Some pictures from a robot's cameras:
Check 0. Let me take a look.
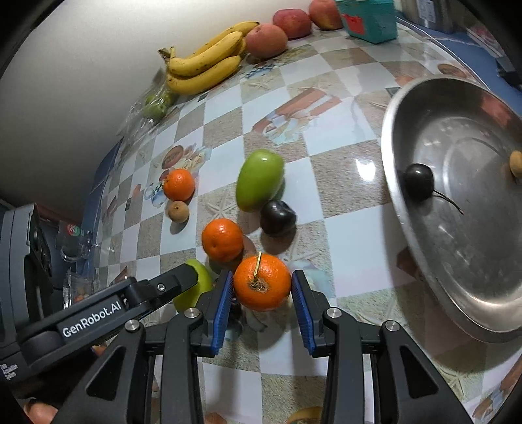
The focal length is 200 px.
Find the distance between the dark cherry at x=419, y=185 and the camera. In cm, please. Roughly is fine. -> about 11 cm
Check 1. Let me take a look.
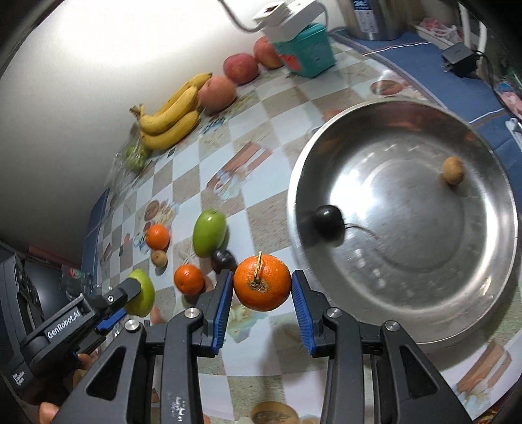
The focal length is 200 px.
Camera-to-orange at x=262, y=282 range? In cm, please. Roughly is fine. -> about 11 cm
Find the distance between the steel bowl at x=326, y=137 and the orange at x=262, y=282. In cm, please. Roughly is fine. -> about 15 cm
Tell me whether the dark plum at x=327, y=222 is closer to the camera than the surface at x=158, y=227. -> yes
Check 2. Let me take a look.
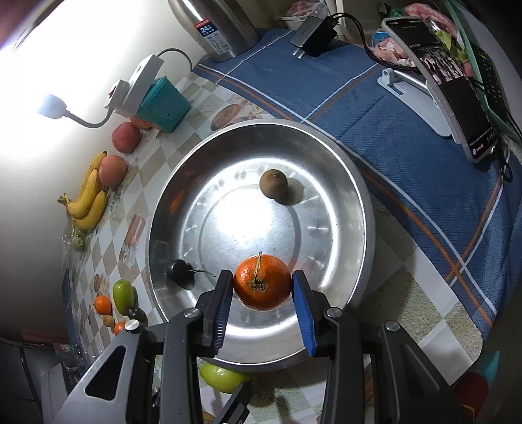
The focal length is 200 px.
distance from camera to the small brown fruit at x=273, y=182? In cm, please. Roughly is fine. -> about 17 cm
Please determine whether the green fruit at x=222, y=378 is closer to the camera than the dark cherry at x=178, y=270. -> yes
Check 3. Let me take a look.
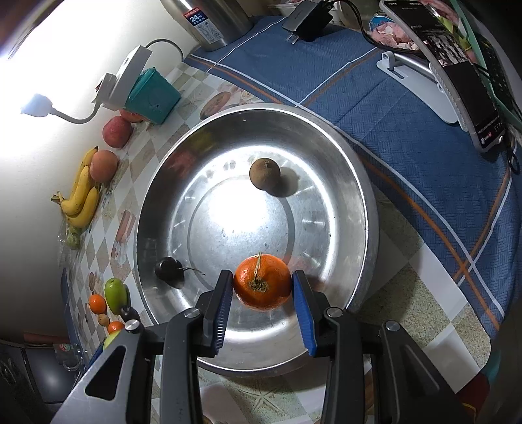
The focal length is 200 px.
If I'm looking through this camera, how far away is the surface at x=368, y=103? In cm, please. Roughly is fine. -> about 15 cm
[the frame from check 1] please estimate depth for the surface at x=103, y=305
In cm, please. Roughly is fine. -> about 11 cm
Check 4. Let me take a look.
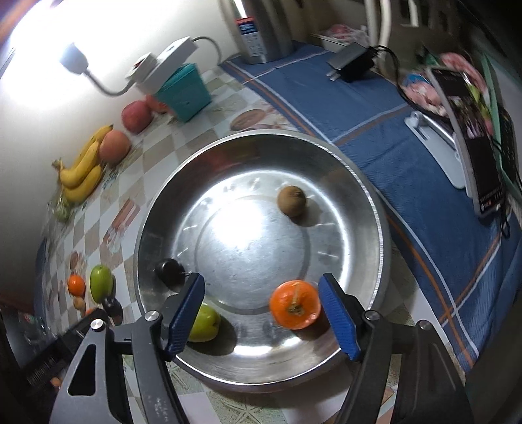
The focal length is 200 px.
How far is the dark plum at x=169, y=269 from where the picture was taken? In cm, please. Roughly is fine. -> about 18 cm
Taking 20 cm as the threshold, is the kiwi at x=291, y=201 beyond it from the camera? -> no
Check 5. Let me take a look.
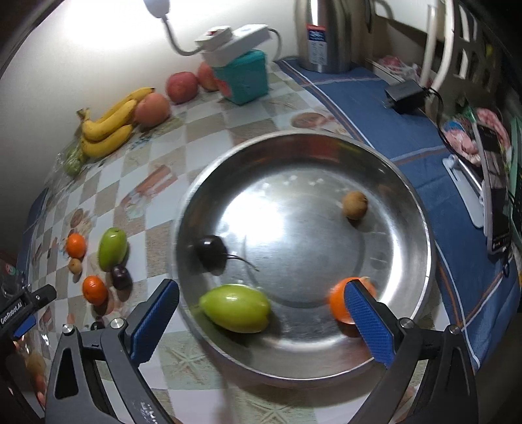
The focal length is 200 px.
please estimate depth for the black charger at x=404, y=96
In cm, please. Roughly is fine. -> about 21 cm
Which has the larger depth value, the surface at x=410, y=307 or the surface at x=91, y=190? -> the surface at x=91, y=190
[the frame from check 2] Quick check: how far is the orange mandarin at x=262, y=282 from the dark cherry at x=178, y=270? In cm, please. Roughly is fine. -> about 13 cm
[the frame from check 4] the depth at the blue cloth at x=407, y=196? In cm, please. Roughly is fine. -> about 15 cm
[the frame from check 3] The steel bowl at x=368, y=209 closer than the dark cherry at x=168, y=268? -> yes
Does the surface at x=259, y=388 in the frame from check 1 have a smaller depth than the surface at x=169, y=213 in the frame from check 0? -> yes
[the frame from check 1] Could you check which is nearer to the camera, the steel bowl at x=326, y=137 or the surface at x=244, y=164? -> the steel bowl at x=326, y=137
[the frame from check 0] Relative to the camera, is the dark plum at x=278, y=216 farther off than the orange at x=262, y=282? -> yes
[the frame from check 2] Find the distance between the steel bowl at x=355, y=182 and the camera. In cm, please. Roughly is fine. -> about 13 cm
